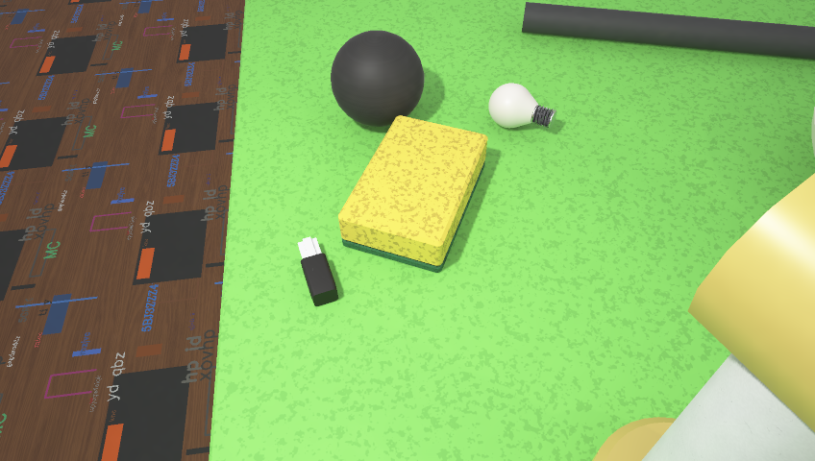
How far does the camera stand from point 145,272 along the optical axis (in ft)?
3.870

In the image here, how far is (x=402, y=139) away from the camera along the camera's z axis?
1.278 feet

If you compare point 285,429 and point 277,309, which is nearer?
point 285,429

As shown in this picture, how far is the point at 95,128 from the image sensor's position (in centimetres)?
146.6

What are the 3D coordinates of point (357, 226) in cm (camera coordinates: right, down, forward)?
(-3.0, -0.3, 34.7)

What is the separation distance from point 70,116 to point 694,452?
165.2 cm

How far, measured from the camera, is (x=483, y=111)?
451mm

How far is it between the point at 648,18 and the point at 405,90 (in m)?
0.229

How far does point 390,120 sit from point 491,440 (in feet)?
0.741

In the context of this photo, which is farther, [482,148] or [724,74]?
[724,74]

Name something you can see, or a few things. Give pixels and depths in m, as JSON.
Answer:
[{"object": "plug", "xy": [317, 273], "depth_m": 0.341}, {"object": "sponge", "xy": [414, 193], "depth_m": 0.358}]

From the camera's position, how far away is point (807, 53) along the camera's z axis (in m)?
0.473

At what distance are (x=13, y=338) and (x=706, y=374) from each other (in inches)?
46.46

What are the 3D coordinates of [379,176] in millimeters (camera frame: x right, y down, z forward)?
(-18, -34, 368)

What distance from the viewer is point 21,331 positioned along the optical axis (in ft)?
3.599

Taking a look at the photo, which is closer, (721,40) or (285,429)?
(285,429)

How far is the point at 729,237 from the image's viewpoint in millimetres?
368

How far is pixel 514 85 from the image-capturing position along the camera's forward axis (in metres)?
0.419
